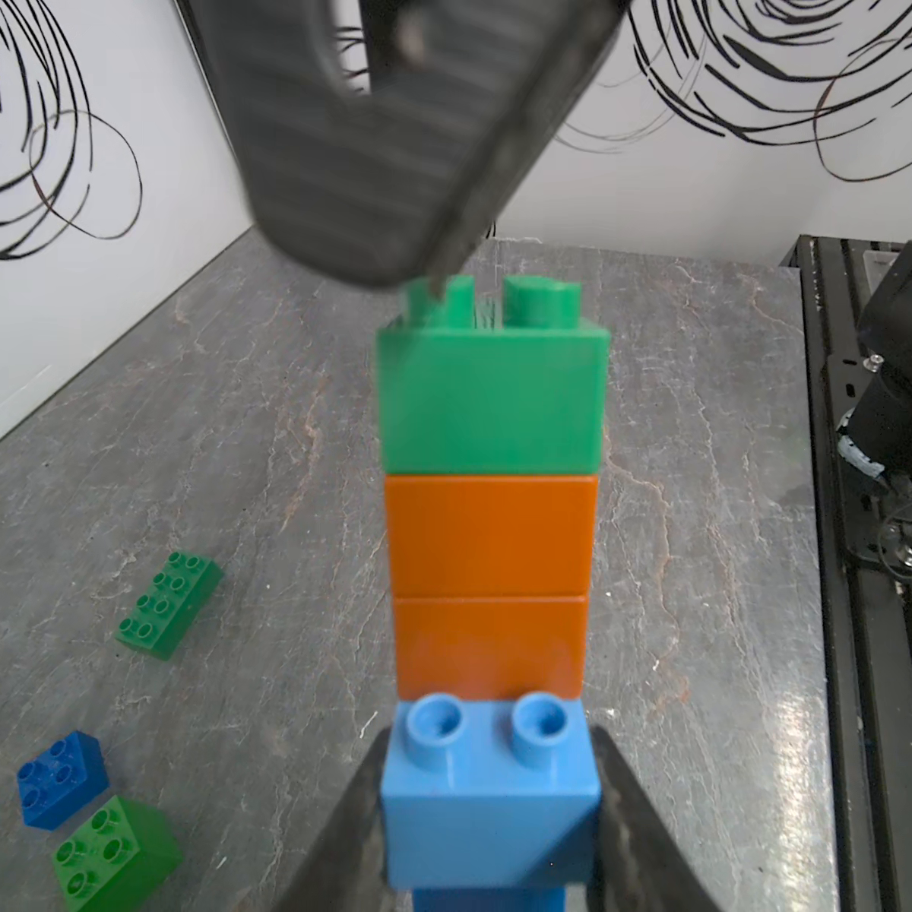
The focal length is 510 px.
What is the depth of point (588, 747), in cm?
8.0
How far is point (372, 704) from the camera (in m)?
0.31
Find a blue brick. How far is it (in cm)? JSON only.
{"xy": [492, 786], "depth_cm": 7.4}
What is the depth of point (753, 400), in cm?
43.6
